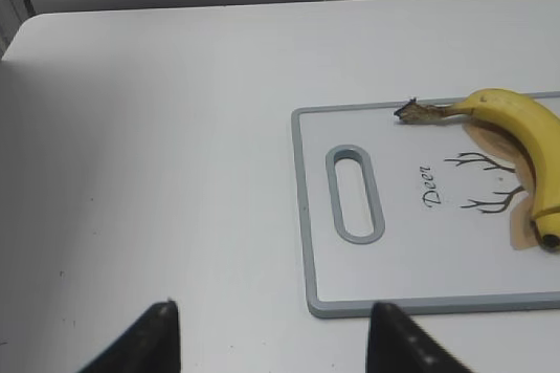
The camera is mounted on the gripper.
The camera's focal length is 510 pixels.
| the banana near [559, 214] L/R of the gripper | Right |
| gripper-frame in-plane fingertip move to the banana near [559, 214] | Right by 21.8 cm and down by 7.1 cm |
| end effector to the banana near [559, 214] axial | 26.1 cm |
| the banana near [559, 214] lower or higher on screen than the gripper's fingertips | Higher |
